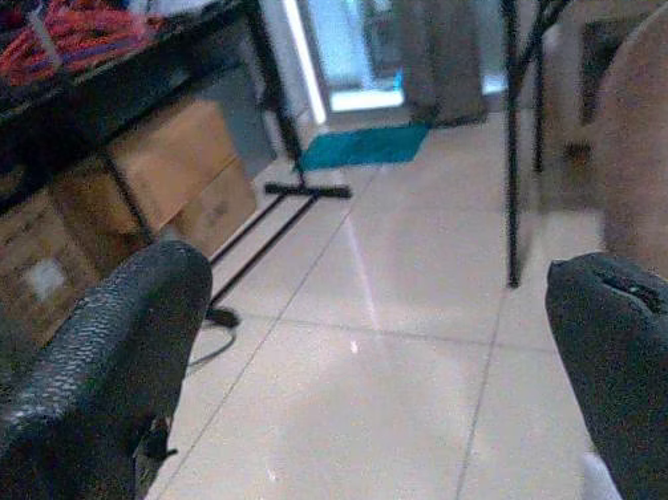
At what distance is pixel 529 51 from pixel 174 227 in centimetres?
113.6

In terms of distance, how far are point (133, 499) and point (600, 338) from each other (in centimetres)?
6.9

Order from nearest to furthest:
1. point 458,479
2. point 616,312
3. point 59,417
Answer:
point 59,417 < point 616,312 < point 458,479

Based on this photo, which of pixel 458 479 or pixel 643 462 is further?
pixel 458 479

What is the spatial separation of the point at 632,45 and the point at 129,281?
28.91 inches

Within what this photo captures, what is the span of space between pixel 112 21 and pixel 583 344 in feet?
4.33

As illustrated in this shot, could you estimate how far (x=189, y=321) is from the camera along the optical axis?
0.09m

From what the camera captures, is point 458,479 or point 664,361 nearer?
point 664,361

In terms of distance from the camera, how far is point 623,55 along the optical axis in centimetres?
64.6

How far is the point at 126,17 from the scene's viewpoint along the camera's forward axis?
1.19 m

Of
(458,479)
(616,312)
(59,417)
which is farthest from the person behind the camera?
(458,479)

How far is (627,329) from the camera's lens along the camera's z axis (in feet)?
0.25

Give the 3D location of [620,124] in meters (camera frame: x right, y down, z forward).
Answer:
(0.313, -0.138, 0.585)

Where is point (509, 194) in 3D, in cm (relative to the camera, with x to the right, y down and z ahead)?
(37.2, -11.9, 114.5)

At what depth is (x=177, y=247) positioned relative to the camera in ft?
0.28

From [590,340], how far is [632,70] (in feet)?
2.15

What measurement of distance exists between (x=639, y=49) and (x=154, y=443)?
731mm

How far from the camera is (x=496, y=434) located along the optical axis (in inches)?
40.07

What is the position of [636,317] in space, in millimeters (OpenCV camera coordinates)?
(42, 9, 75)

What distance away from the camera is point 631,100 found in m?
0.59

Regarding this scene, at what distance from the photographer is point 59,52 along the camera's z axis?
3.894 ft

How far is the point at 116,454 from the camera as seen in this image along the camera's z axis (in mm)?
67
